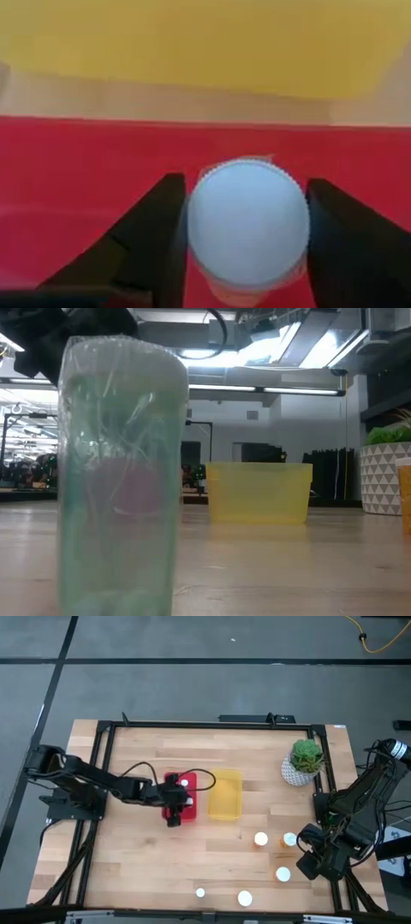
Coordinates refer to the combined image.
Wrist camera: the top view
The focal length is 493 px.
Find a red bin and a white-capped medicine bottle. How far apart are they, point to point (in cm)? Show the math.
Red bin: at (23, 182), depth ≈ 16.1 cm
White-capped medicine bottle: at (248, 219), depth ≈ 10.1 cm
Difference in the image plane ≈ 6.9 cm
Depth difference = 16.1 - 10.1 = 6.0 cm
Straight-line distance = sqrt(difference in the image plane^2 + depth difference^2) = sqrt(6.9^2 + 6.0^2) = 9.1 cm
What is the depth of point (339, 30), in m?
0.146
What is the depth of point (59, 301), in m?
0.037
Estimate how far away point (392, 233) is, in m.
0.077
